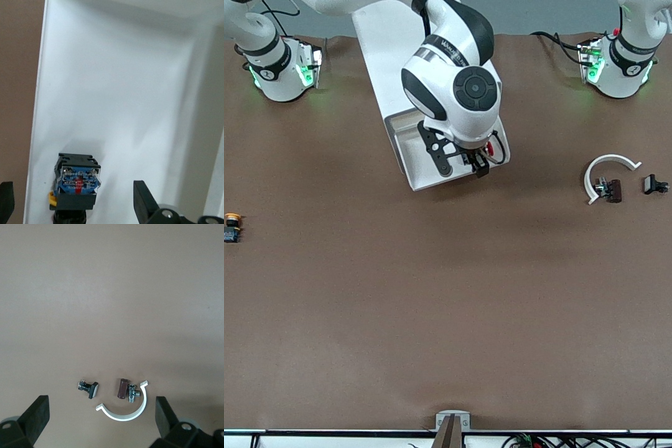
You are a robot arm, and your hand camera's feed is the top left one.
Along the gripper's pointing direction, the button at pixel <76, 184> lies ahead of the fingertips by 1.9 cm.
